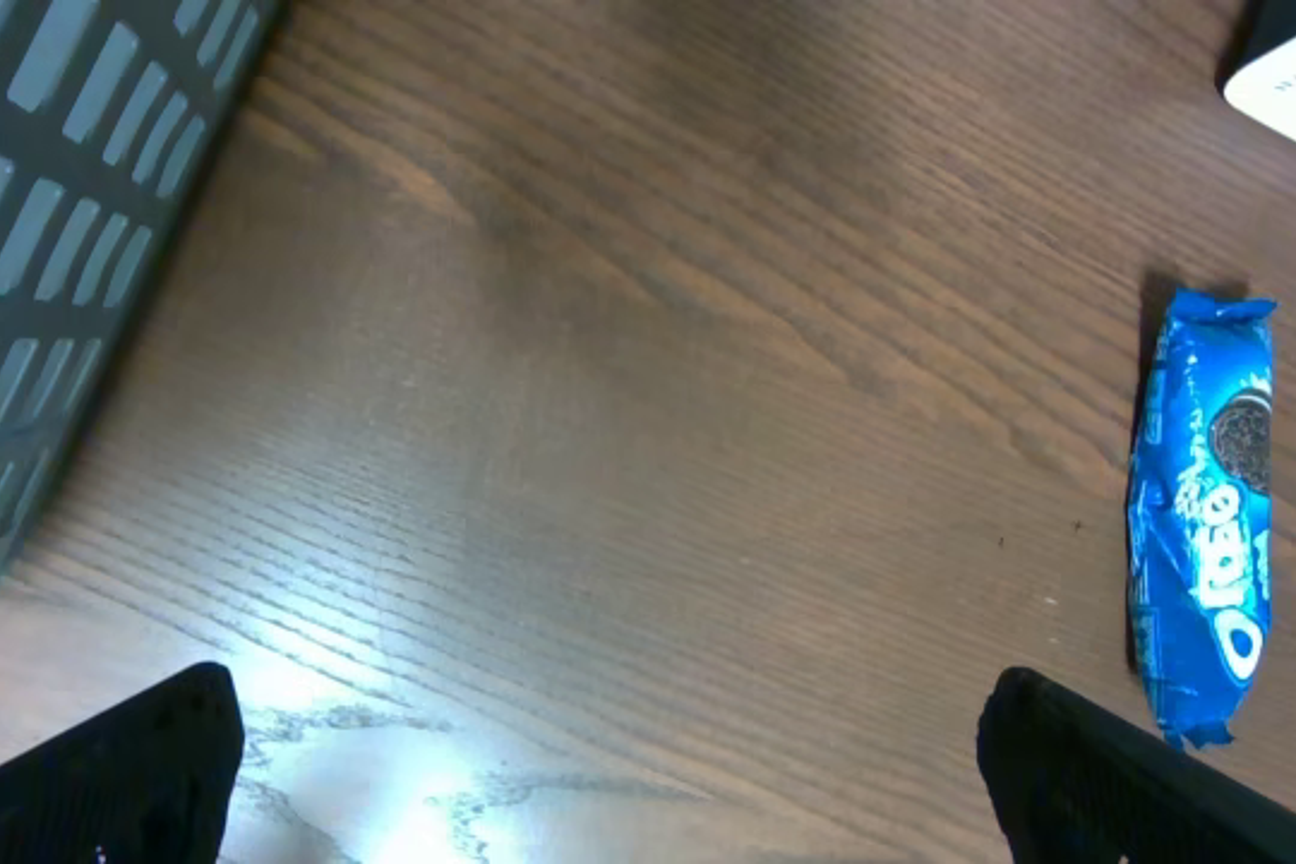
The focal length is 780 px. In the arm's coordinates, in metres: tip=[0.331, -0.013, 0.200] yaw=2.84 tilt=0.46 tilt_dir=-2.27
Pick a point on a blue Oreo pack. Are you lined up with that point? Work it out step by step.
Blue Oreo pack: pixel (1201, 476)
Going straight down, the gripper lands at: (497, 505)
Offset right in the image: about 0.296 m
Offset up in the image: about 0.011 m
Image right, in the arm's axes = (cos(yaw), sin(yaw)) = (cos(2.84), sin(2.84)) = (-0.955, 0.297)
Image up, in the arm's axes = (-sin(yaw), cos(yaw)) = (-0.297, -0.955)
Move = offset right * image right + offset up * image up = 0.296 * (-0.955, 0.297) + 0.011 * (-0.297, -0.955) = (-0.286, 0.077) m
New position = tip + move = (0.331, -0.013) + (-0.286, 0.077) = (0.045, 0.064) m
Distance to move = sqrt((-0.286)^2 + 0.077^2) = 0.296 m
Lined up (within 0.02 m)? 0.296 >= 0.02, so no
